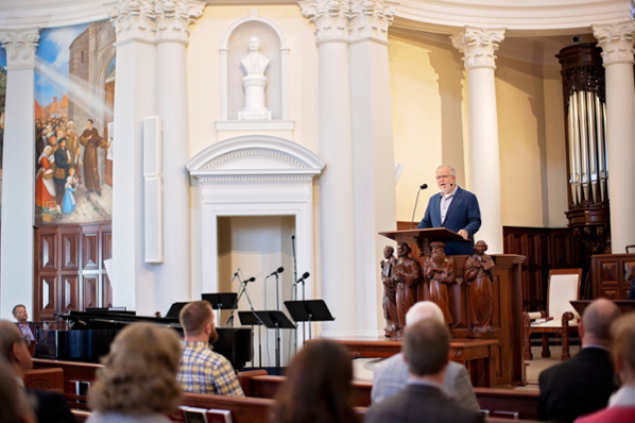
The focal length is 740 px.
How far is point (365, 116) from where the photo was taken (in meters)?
10.7

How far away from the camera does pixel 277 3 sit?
11031 mm

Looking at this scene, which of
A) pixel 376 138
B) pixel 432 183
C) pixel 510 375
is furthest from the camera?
pixel 432 183

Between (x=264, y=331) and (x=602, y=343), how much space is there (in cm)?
810

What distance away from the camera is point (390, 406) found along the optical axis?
2541mm

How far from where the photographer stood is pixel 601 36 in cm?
1187

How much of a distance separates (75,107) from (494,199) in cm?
686

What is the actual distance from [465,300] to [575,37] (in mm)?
8090

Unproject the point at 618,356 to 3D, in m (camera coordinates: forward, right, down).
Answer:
(2.62, 1.06, 0.51)

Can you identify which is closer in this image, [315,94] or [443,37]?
[315,94]

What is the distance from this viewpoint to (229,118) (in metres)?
11.0

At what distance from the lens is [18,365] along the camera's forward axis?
329 cm

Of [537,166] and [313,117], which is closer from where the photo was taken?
[313,117]

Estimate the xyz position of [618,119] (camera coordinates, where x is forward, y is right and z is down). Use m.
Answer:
(11.78, 4.78, -1.46)

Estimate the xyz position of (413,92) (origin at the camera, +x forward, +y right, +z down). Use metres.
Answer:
(12.56, 1.63, -2.01)

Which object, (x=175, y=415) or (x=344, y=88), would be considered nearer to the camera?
(x=175, y=415)

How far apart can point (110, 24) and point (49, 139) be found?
213cm

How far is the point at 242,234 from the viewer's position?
445 inches

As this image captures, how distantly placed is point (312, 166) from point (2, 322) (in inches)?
293

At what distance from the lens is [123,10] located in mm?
10703

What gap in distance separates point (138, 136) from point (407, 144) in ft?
14.7

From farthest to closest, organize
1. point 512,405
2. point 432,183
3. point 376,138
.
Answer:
point 432,183
point 376,138
point 512,405

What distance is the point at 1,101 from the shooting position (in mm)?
12242
